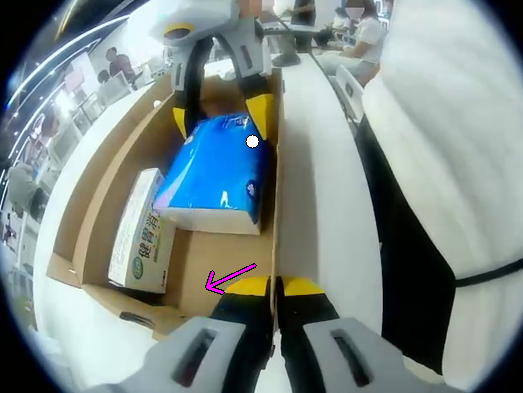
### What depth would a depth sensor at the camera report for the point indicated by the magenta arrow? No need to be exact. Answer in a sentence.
Along the camera's viewing axis, the point indicated by the magenta arrow is 6 inches out.

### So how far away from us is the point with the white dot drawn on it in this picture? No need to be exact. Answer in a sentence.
The camera's distance to the point with the white dot drawn on it comes out to 6 inches.

